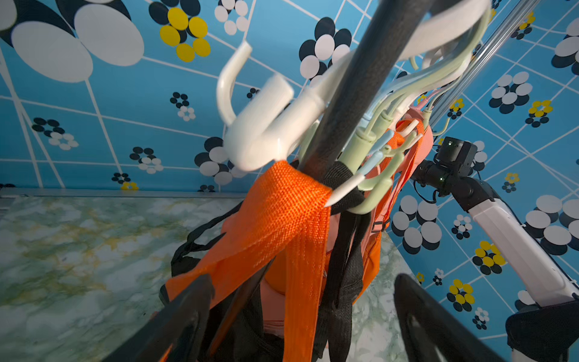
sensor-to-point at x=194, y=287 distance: 9 cm
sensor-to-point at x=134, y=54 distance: 39 cm
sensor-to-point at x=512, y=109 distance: 64 cm
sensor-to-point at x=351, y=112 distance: 9 cm
